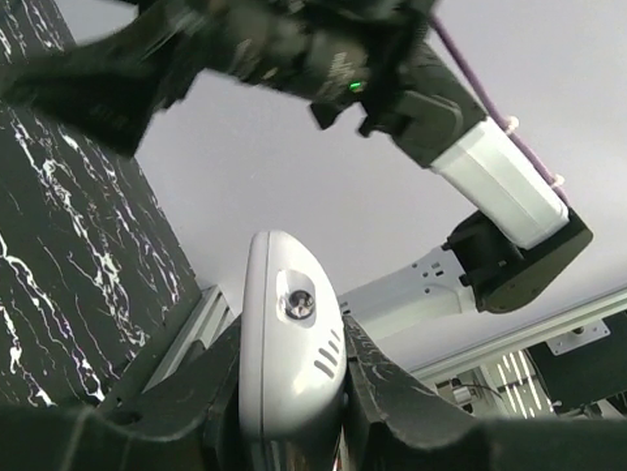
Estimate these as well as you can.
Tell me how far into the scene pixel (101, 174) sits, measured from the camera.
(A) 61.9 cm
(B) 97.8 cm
(A) 61.9 cm
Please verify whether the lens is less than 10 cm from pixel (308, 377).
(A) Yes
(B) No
(A) Yes
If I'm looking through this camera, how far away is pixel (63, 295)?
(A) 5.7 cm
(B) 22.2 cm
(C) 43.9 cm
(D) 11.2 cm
(C) 43.9 cm
